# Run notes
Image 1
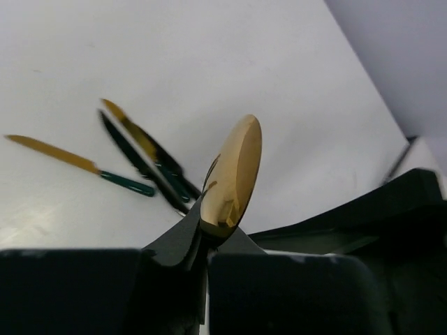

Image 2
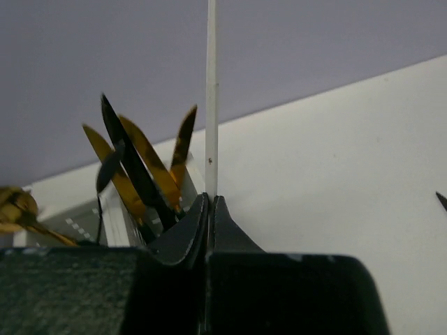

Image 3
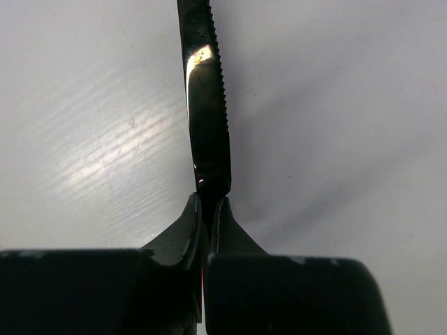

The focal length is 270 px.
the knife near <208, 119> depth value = 4.9 in
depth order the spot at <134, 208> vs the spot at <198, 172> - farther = the spot at <134, 208>
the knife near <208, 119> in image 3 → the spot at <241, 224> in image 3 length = 3.0 in
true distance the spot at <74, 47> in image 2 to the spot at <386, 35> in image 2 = 19.8 in
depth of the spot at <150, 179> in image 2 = 11.0 in
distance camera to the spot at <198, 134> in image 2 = 19.6 in
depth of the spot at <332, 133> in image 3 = 6.4 in
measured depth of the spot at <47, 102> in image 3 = 5.9 in
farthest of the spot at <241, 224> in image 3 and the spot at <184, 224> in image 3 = the spot at <241, 224> in image 3
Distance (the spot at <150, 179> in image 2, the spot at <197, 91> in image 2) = 8.4 in
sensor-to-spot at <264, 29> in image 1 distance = 21.3 in
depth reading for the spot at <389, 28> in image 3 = 5.9 in
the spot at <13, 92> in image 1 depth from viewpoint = 13.6 in
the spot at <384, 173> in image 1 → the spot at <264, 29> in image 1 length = 17.0 in
